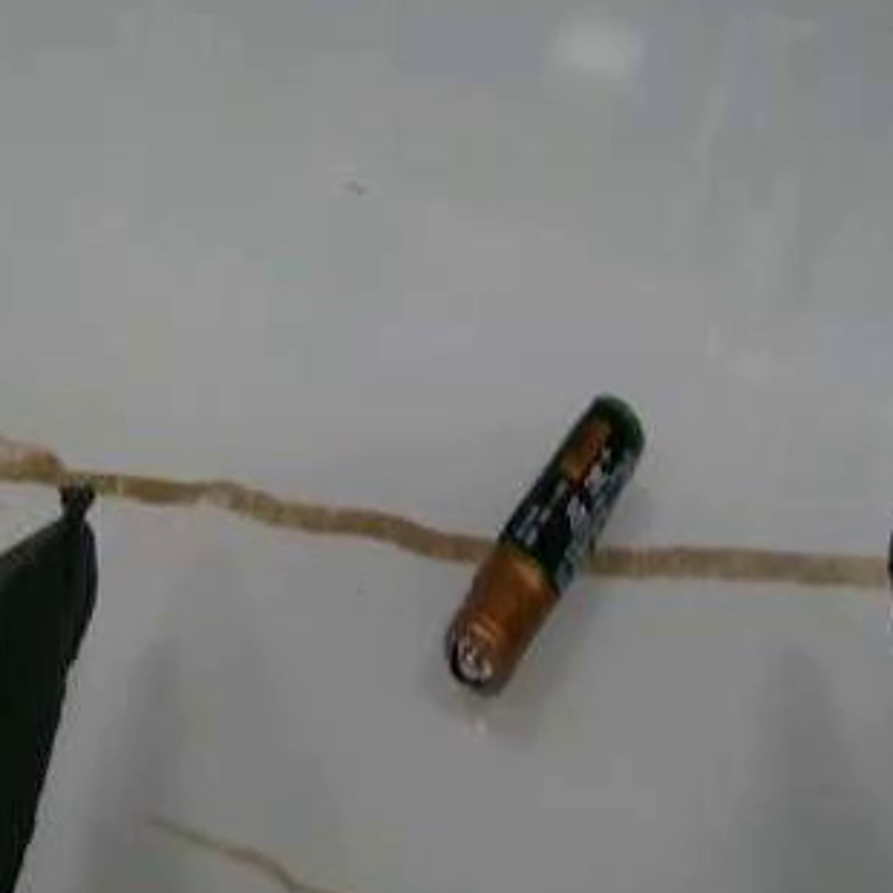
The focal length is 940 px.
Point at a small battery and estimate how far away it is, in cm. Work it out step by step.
Location: (543, 543)
Edge pixels: (507, 520), (580, 566)
Apparent span = √((580 - 507)² + (566 - 520)²) = 86 px
Actual span ≈ 1.1 cm
Depth = focal length · actual span / apparent span = 940 · 1.1 / 86 = 12.0 cm
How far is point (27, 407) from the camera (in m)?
0.160
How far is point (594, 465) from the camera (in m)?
0.137
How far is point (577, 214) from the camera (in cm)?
18.8
